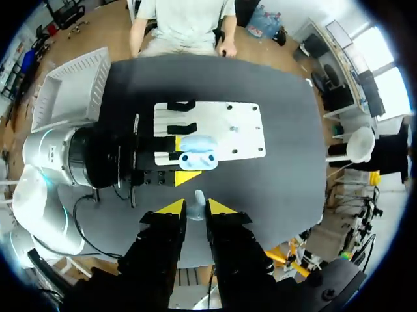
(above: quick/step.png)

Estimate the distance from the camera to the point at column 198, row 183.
33.8 centimeters
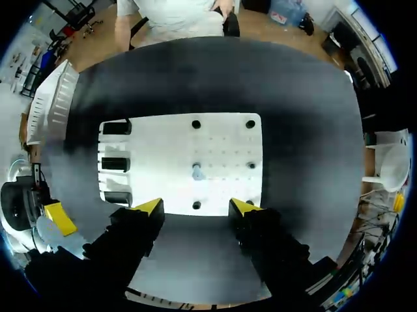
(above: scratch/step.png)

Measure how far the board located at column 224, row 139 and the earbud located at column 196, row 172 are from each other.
6.3 centimeters
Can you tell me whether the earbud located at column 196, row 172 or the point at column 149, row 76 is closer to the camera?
the earbud located at column 196, row 172
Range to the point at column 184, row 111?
21.5 centimeters
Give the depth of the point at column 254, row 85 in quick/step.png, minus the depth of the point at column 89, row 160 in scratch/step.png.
16.0 centimeters
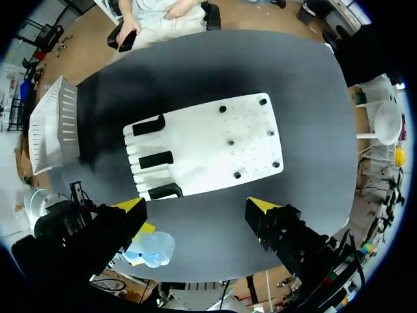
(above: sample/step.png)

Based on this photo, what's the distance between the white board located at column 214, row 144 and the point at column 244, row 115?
7.5 centimeters
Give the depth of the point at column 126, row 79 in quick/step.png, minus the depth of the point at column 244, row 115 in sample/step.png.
9.8 centimeters
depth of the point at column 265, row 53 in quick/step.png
132.4 centimeters
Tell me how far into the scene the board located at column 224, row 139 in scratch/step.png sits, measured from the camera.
20.1 centimeters
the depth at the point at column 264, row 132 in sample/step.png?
23.7 centimeters
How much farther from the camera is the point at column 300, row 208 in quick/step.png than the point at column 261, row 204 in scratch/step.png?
18.3 centimeters
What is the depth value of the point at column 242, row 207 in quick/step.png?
34.9 centimeters
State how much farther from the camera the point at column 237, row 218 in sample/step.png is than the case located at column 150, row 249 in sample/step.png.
17.5 centimeters
